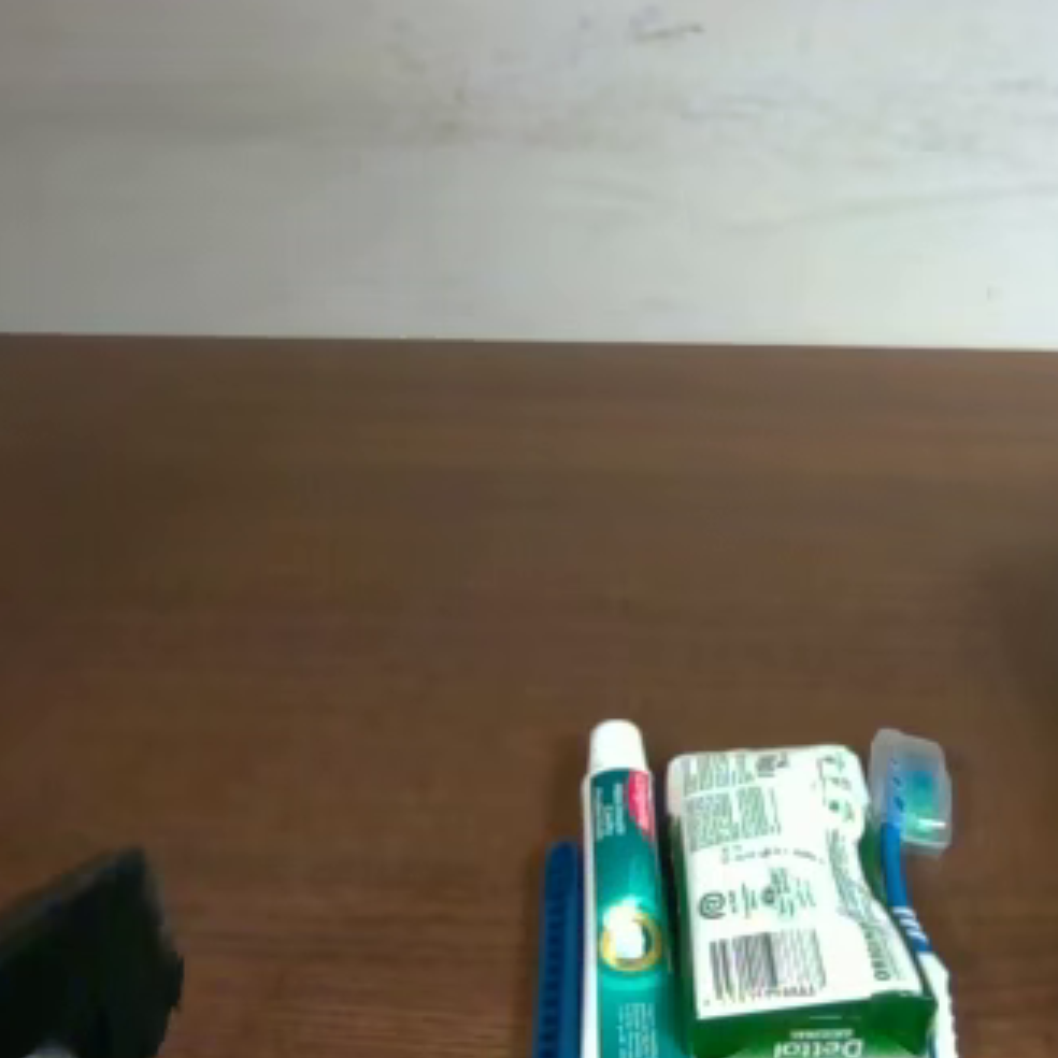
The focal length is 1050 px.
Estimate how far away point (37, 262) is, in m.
0.61
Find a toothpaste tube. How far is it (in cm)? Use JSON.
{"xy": [627, 972], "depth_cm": 25.4}
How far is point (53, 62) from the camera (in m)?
0.55
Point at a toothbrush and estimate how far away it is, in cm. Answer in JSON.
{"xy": [908, 762], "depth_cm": 32.0}
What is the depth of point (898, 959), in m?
0.24
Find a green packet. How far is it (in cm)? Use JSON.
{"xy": [804, 995], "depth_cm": 23.4}
